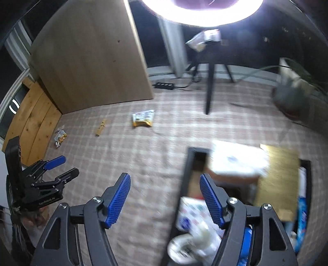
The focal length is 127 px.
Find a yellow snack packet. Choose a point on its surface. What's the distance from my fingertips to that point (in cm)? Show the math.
Where the fingertips would meet: pixel (165, 175), depth ≈ 12.9 cm
Yellow snack packet: pixel (143, 118), depth ≈ 34.5 cm
Ahead = object depth - fingertip depth = 34.5 - 12.9 = 21.6 cm
Right of the fingertips ≈ -6.1 cm
Down from the fingertips ≈ -10.0 cm
Distance = sqrt(ahead^2 + right^2 + down^2) = sqrt(21.6^2 + (-6.1)^2 + (-10.0)^2) = 24.6 cm
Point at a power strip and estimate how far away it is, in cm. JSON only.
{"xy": [165, 85], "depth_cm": 38.7}
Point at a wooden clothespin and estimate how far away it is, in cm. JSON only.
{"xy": [102, 124], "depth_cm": 37.6}
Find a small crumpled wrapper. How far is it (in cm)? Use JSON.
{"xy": [60, 137], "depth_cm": 40.6}
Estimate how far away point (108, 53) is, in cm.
26.7
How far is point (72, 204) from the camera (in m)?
0.28
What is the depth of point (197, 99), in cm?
34.3
